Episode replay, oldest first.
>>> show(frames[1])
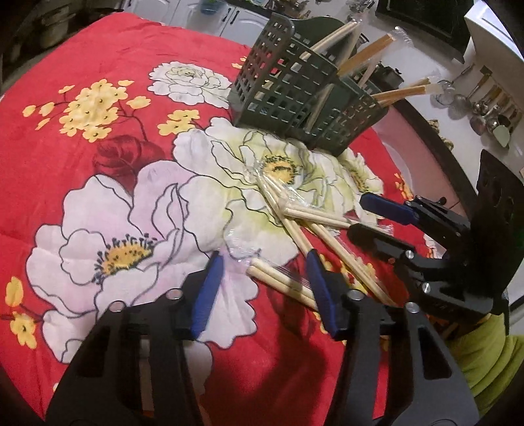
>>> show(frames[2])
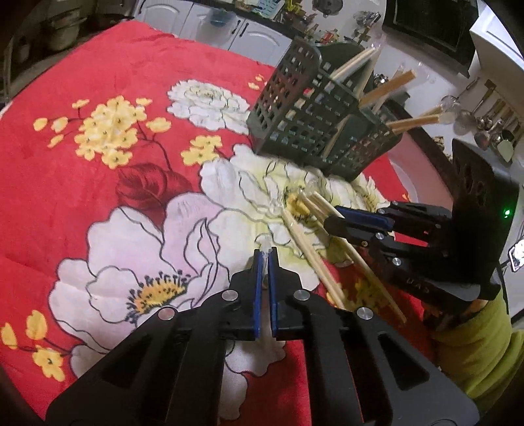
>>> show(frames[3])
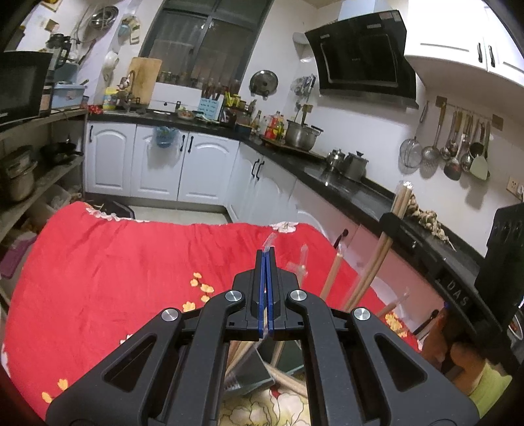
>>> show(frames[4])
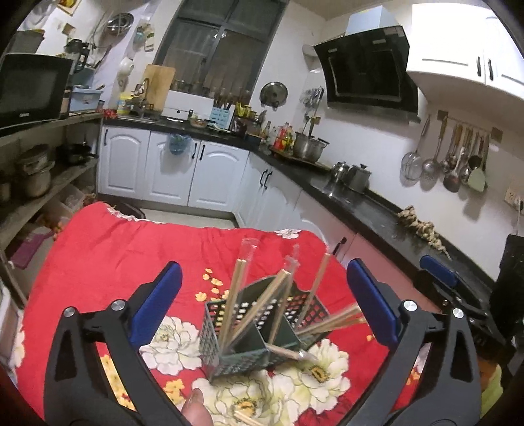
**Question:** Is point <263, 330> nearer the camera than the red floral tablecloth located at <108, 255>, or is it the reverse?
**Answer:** point <263, 330>

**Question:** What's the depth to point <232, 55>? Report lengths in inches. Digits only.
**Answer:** 67.9

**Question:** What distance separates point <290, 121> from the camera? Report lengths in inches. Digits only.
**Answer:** 83.9

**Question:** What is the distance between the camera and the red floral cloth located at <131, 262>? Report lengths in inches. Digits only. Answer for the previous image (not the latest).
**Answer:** 12.6

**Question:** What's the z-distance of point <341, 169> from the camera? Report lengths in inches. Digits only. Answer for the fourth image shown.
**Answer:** 47.5

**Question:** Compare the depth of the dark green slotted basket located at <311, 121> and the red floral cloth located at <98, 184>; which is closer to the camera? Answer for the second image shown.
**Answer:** red floral cloth

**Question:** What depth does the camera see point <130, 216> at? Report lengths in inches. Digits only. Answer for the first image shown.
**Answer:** 3.8

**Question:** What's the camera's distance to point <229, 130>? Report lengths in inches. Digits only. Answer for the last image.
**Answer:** 77.5

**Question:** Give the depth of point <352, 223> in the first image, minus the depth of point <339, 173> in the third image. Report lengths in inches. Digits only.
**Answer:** -37.6

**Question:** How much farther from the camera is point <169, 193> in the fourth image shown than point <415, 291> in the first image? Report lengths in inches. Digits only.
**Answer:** 58.3

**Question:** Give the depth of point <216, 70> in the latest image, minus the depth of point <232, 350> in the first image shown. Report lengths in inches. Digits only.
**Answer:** 65.7

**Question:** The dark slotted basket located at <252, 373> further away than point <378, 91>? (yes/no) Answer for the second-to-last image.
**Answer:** no

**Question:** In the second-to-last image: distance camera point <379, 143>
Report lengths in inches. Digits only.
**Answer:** 41.5

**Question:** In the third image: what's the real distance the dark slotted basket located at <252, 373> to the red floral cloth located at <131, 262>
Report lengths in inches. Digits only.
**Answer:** 11.7

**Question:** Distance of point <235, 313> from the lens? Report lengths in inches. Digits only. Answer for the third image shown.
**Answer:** 2.9

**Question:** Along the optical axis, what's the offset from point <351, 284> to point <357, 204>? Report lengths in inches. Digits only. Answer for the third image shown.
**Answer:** 5.3

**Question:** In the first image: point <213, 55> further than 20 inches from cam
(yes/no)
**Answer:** no

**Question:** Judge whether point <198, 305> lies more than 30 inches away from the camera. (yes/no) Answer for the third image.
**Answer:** no

